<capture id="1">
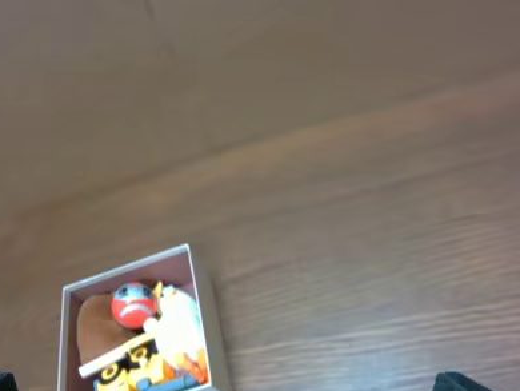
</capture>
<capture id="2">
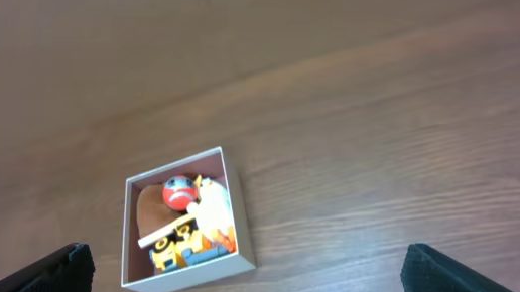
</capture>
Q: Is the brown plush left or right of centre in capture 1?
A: left
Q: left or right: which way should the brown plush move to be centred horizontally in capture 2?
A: right
